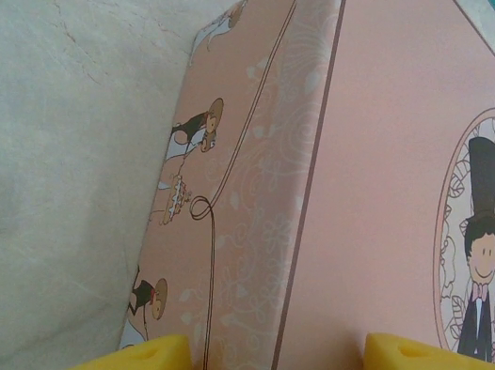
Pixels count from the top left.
**State whether the tin at (x=382, y=175) appears left or right of the gripper.
(A) left
(B) right**
B

**wrist view, how much up or down to line the jaws with the tin at (x=382, y=175)?
(A) 4 centimeters down
(B) 4 centimeters up**
B

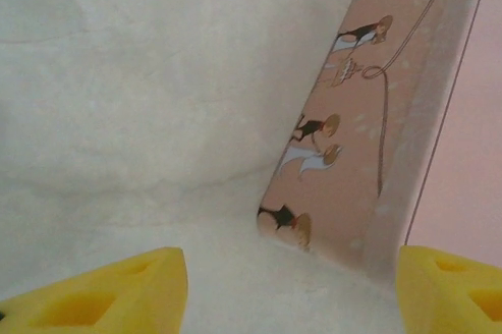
**State whether the pink tin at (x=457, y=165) appears left or right of the gripper.
(A) left
(B) right**
B

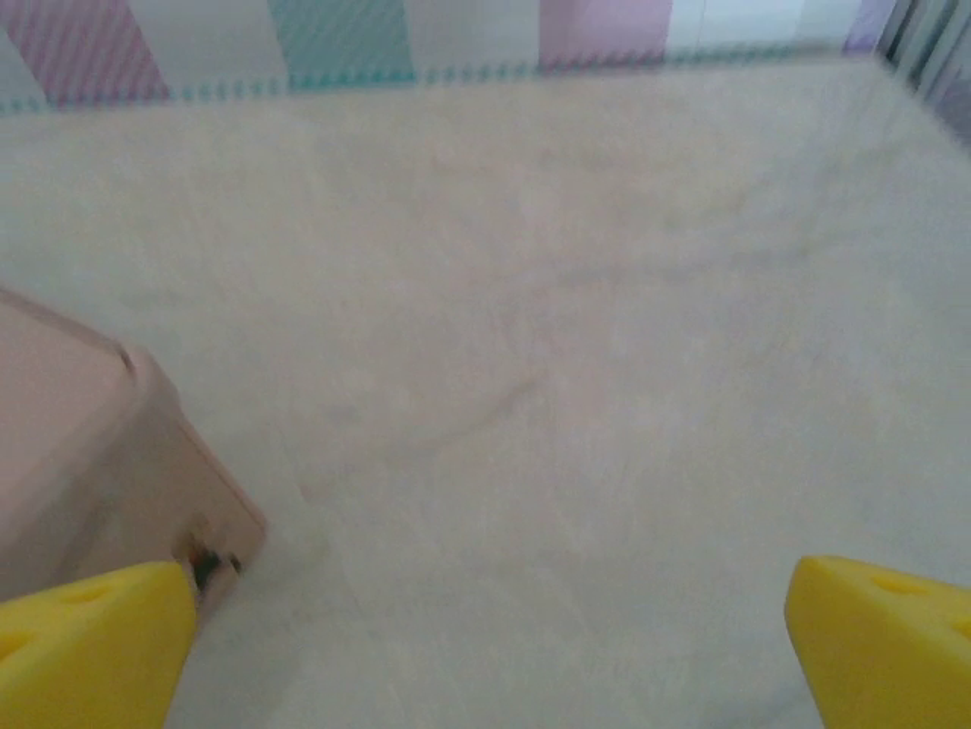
**State whether the pink tin at (x=75, y=439) appears left or right of the gripper.
(A) left
(B) right**
A

